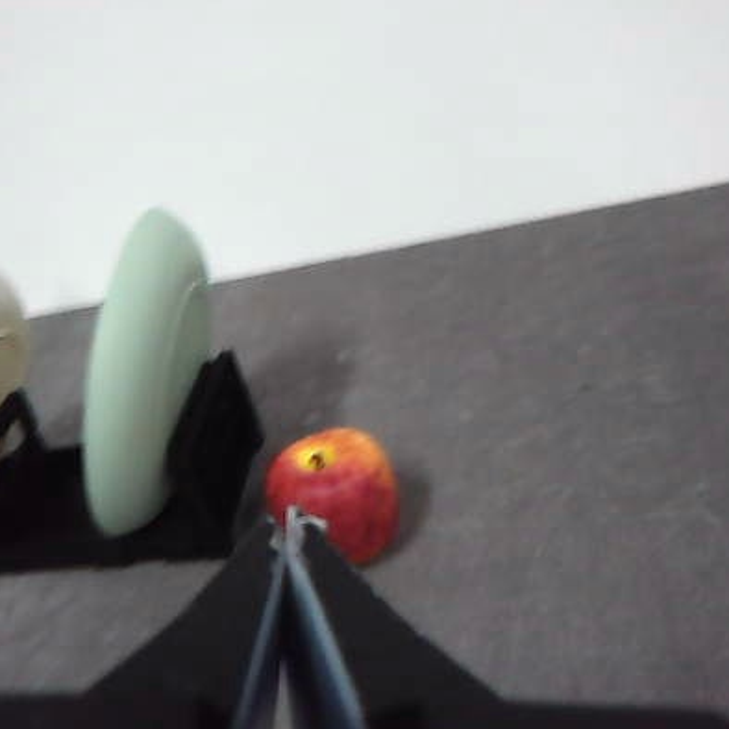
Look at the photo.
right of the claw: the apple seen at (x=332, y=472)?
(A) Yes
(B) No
A
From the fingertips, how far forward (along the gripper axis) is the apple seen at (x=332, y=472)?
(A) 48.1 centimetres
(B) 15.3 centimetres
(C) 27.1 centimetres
C
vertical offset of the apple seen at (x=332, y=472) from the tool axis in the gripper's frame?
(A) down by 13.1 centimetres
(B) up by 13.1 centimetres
A
